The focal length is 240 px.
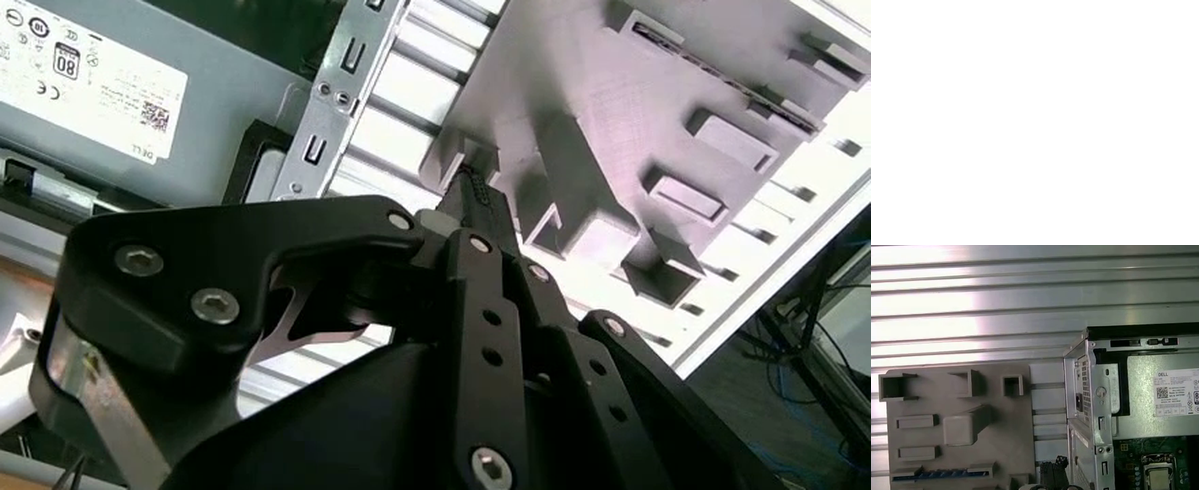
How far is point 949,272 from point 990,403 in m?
0.215

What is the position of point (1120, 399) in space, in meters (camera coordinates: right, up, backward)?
(0.074, -0.028, -0.206)

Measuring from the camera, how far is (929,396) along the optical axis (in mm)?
365

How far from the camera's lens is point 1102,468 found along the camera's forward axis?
0.199 m

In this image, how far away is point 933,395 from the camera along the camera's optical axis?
0.365m

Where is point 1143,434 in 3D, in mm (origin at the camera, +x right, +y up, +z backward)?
(98, -61, -215)

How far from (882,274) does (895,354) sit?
0.128 meters

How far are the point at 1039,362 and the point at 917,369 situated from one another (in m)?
0.186

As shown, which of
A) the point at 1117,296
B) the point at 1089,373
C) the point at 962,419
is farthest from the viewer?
the point at 1117,296

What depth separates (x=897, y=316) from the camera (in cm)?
38.2

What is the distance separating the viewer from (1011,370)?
37.1 cm

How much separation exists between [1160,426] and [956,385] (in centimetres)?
27.8

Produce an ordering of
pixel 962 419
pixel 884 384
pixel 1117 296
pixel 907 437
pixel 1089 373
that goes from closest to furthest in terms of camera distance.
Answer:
pixel 1089 373 → pixel 962 419 → pixel 884 384 → pixel 907 437 → pixel 1117 296

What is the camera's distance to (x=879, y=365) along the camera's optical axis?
0.375 meters

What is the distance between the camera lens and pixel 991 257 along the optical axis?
38.8 centimetres

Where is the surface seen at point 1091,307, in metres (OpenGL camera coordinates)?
(0.089, 0.094, -0.384)

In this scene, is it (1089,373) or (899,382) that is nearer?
(1089,373)

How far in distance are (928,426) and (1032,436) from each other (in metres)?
0.153

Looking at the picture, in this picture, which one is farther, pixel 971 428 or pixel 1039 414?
pixel 1039 414

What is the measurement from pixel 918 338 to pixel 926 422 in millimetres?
131

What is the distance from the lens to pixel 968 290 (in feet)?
1.260

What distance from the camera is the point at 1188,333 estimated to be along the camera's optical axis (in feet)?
0.690

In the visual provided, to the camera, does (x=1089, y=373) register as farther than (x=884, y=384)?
No
